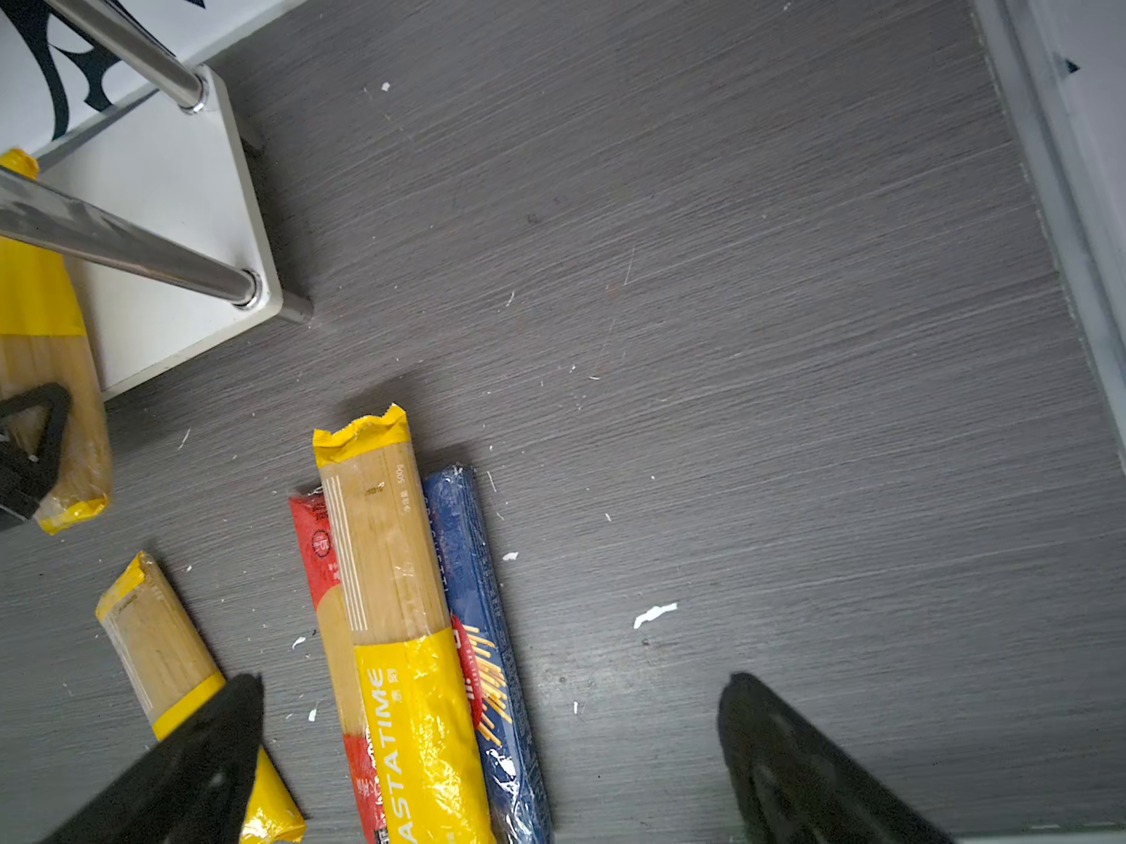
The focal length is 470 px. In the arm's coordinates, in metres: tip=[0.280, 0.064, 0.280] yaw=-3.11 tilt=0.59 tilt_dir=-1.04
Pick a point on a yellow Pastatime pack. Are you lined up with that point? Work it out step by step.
Yellow Pastatime pack: pixel (415, 701)
Where the gripper would land: (618, 513)
Error right in the image ~ -0.135 m
Error up in the image ~ -0.121 m
Image right, in the arm's axes = (cos(yaw), sin(yaw)) = (cos(-3.11), sin(-3.11)) = (-1.000, -0.032)
Image up, in the arm's axes = (-sin(yaw), cos(yaw)) = (0.032, -1.000)
Move = error right * image right + error up * image up = -0.135 * (-1.000, -0.032) + (-0.121) * (0.032, -1.000) = (0.131, 0.125) m
New position = tip + move = (0.280, 0.064) + (0.131, 0.125) = (0.411, 0.189) m
Length of the move = sqrt(0.131**2 + 0.125**2) = 0.181 m
Lined up (within 0.02 m)? 0.181 >= 0.02, so no
